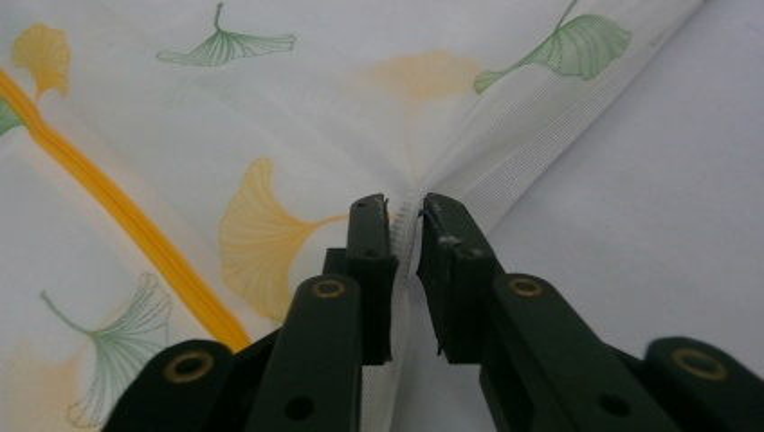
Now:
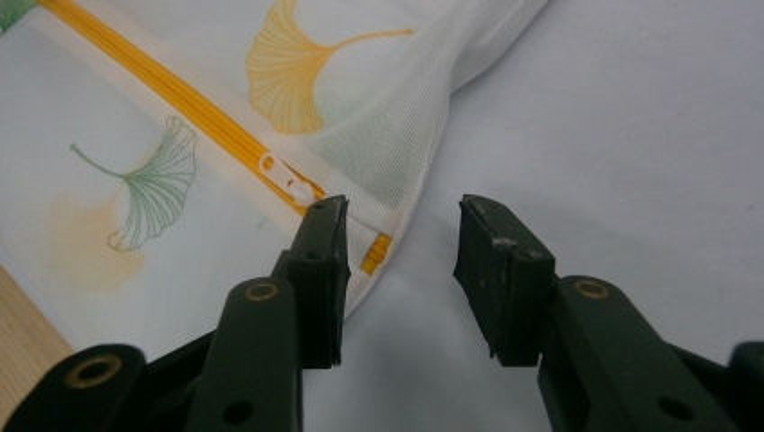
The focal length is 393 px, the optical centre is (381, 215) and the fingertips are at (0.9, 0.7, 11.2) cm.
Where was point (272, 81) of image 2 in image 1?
[248, 257]
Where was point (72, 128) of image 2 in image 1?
[45, 270]
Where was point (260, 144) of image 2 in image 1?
[237, 322]
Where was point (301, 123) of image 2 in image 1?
[277, 308]
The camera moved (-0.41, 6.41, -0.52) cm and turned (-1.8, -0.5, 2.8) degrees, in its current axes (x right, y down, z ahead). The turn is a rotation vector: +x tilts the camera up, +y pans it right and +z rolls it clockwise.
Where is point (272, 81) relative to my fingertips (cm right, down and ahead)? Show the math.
Same point in image 1: (248, 257)
Lens distortion: small
Corrected for the turn = (248, 257) rotated by (1.8, 0.5, -2.8) degrees = (254, 251)
Disparity in y = 251 - 81 = 170 px
Pixels from centre = 251 - 215 = 36 px
Depth = (focal length * move down - pixels from centre * move ahead) / disparity = (393 * 6.41 - 36 * (-0.52)) / 170 = (2519.13 - (-18.72)) / 170 = 2537.85 / 170 = 14.9 cm
Right of the camera = (x - centre x) * depth / focal length = (272 - 381) * 14.9 / 393 = -4.1 cm
Down from the camera = (y - centre y) * depth / focal length = (81 - 215) * 14.9 / 393 = -5.1 cm
Offset = (right, down, depth) - fingertips = (-4.1, -5.1, 14.9) - (0.9, 0.7, 11.2) = (-5.0, -5.8, 3.7) cm
Would the fingertips close on that exact spot? no
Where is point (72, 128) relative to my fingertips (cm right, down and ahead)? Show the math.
Same point in image 1: (45, 270)
Lens distortion: small
Corrected for the turn = (45, 270) rotated by (1.8, 0.5, -2.8) degrees = (55, 273)
Disparity in y = 273 - 128 = 145 px
Pixels from centre = 273 - 215 = 58 px
Depth = (focal length * move down - pixels from centre * move ahead) / disparity = (393 * 6.41 - 58 * (-0.52)) / 145 = (2519.13 - (-30.16)) / 145 = 2549.29 / 145 = 17.6 cm
Right of the camera: about -14.0 cm
Down from the camera: about -3.9 cm
Offset = (right, down, depth) - fingertips = (-14.0, -3.9, 17.6) - (0.9, 0.7, 11.2) = (-14.9, -4.6, 6.4) cm
Would the fingertips close on that exact spot? no
